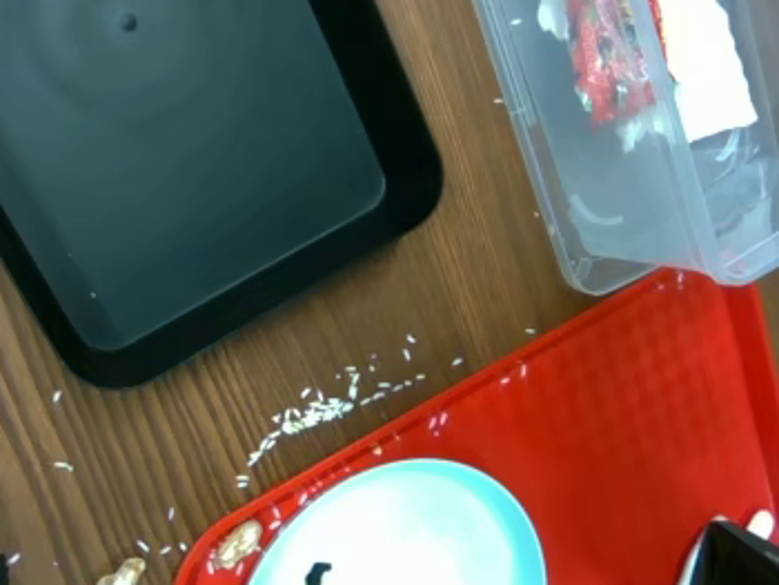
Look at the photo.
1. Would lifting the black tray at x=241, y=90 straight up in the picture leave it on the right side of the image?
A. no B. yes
A
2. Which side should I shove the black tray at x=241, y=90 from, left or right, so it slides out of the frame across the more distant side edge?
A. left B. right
A
